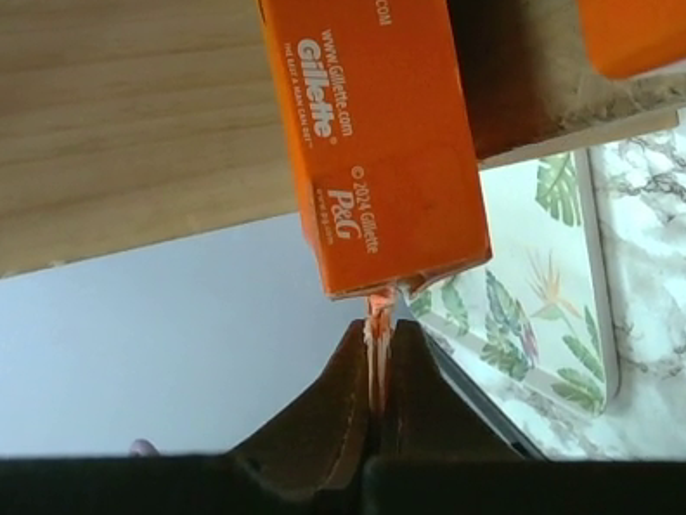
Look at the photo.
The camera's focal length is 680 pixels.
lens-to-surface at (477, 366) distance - 29.8 in
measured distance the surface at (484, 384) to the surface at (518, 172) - 11.6 in
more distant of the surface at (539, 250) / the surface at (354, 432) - The surface at (539, 250)
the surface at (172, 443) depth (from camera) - 35.5 in
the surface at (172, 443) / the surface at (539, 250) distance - 22.7 in
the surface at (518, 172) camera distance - 21.1 in
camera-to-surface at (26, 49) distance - 11.9 in
